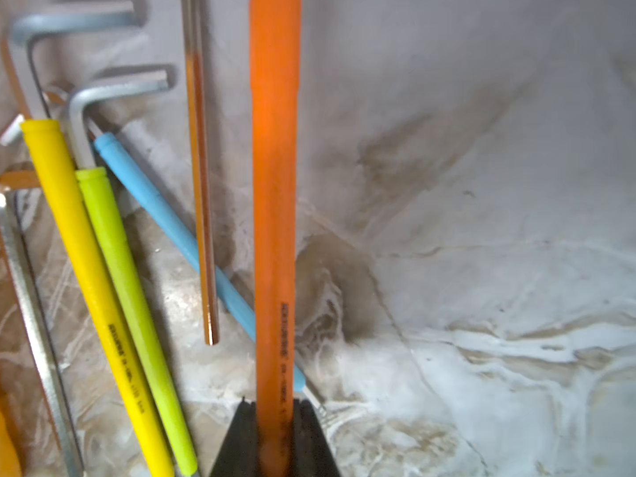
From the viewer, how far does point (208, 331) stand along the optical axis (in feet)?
0.333

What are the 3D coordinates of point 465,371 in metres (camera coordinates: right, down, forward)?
(0.059, 0.051, 0.130)

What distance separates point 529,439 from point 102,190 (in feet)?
0.641

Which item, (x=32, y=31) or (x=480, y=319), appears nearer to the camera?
(x=32, y=31)

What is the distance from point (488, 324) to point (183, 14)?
145 mm

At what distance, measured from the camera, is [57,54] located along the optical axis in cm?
8.2

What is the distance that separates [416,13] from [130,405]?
6.19 inches

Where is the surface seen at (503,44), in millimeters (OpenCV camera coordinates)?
(54, -54, 100)

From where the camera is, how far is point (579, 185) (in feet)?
0.376

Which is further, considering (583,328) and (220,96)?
(583,328)

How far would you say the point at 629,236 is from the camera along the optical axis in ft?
0.401

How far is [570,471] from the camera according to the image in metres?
0.152

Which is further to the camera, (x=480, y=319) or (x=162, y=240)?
(x=480, y=319)

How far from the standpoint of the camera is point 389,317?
0.119 m

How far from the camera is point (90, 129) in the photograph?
8.3 cm

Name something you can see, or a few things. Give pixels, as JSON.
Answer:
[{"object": "orange-sleeved hex key", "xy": [273, 167]}]

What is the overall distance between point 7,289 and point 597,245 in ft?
0.712

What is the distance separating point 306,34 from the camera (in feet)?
0.298
